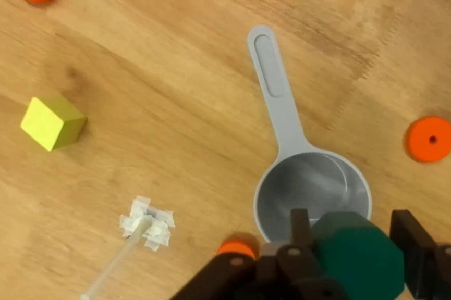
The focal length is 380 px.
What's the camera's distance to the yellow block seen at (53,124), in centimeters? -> 29.2 cm.
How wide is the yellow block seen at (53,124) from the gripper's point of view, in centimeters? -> Approximately 4.5 cm.
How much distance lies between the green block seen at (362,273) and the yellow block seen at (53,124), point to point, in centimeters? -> Around 26.5 cm.
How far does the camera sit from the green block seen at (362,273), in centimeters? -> It's 14.6 cm away.
